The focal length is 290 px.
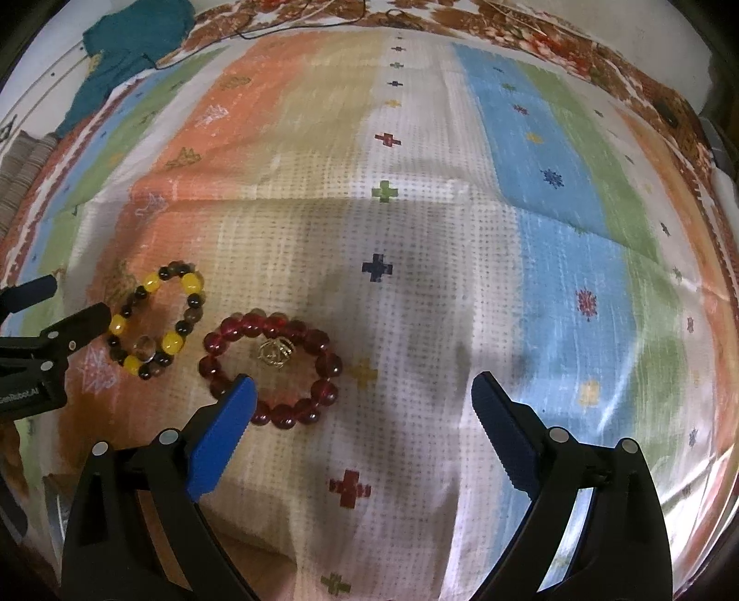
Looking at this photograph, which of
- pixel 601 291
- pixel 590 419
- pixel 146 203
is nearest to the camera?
pixel 590 419

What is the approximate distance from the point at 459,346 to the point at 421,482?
0.072 meters

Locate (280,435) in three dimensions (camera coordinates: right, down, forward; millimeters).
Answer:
(-44, 67, 128)

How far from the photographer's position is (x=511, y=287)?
150mm

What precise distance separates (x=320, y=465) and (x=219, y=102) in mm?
355

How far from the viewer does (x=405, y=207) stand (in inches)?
6.59

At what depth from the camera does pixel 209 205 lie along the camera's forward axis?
17.5 centimetres

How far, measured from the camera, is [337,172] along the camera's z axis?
18.1 cm

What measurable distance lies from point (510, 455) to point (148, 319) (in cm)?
20.9

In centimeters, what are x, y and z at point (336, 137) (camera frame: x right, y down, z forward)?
(-2.5, -12.9, 19.5)

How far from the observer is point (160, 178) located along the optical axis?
188 mm

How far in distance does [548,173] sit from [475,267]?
0.136m

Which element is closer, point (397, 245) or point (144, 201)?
point (397, 245)

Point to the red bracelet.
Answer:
(270, 370)

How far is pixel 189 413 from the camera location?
130mm

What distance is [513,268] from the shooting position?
0.501 feet

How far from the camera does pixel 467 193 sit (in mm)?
166

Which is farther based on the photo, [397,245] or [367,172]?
[367,172]
